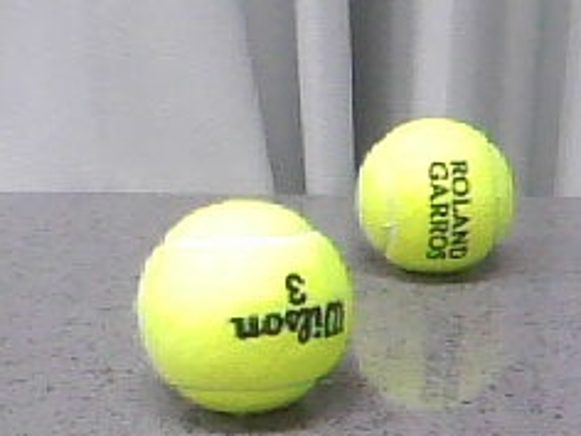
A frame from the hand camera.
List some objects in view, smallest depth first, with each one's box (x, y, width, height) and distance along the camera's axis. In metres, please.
1. yellow tennis ball: [135, 200, 220, 214], 0.354 m
2. yellow tennis ball: [357, 118, 158, 155], 0.494 m

